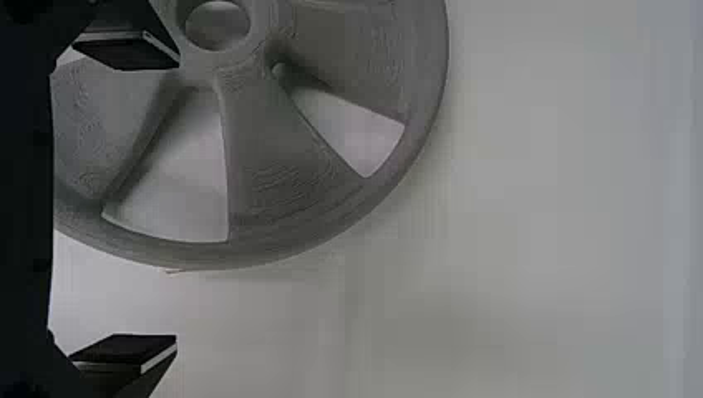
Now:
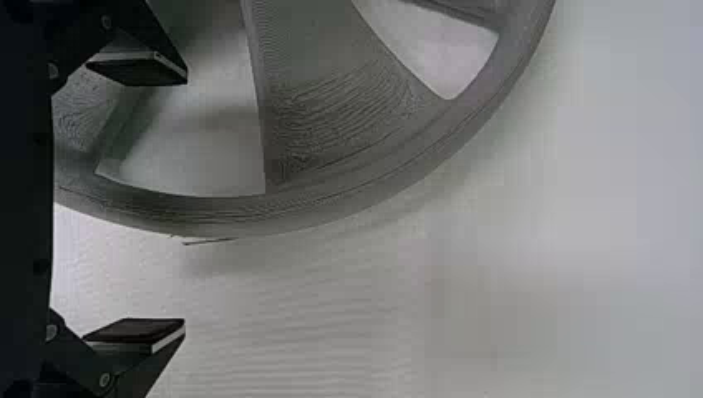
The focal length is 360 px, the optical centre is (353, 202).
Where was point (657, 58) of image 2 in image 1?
[517, 146]
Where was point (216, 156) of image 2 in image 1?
[192, 209]
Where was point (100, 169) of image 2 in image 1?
[105, 213]
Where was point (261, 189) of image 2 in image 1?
[224, 237]
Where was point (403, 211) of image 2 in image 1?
[329, 252]
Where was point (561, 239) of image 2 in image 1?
[442, 274]
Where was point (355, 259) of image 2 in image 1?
[292, 286]
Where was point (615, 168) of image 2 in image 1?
[484, 224]
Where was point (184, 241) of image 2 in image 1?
[167, 271]
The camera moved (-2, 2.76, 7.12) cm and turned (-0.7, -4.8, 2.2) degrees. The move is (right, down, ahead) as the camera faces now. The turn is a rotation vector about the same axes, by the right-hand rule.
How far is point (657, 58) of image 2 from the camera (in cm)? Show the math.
Same point in image 1: (517, 146)
Lens distortion: small
Corrected for the turn = (517, 146) rotated by (0.7, 4.8, -2.2) degrees = (553, 132)
Disparity in x = 553 - 657 = -104 px
Pixels from centre = 553 - 353 = 200 px
Depth = (focal length · move right - pixels from centre · move ahead) / disparity = (360 · (-2) - 200 · 7.12) / (-104) = (-720 - 1424) / (-104) = -2144 / (-104) = 20.6 cm
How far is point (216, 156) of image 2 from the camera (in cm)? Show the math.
Same point in image 1: (192, 209)
Lens distortion: small
Corrected for the turn = (192, 209) rotated by (0.7, 4.8, -2.2) degrees = (227, 210)
Disparity in y = 210 - 156 = 54 px
Pixels from centre = 210 - 202 = 8 px
Depth = (focal length · move down - pixels from centre · move ahead) / disparity = (360 · 2.76 - 8 · 7.12) / 54 = (993.6 - 56.96) / 54 = 936.64 / 54 = 17.3 cm
